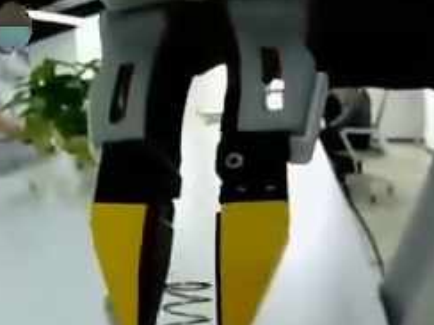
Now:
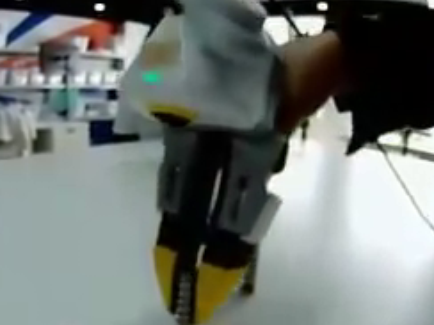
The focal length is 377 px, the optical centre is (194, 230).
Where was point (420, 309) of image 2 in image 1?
[334, 309]
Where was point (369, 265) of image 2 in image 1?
hidden
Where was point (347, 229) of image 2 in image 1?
hidden
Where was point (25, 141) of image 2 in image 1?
out of view
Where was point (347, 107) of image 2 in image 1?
moved
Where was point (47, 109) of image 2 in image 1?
out of view
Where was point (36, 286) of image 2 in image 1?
out of view
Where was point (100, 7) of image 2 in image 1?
out of view
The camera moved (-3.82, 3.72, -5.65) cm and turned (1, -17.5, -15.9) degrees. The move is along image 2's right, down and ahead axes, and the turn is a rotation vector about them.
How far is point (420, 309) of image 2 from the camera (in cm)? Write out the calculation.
In image 1: (334, 309)
Lens distortion: too large to triangulate
Depth ≈ 30.8 cm
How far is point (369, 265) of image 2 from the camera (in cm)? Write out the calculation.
In image 1: hidden, so can't triangulate
Depth ≈ 40.9 cm
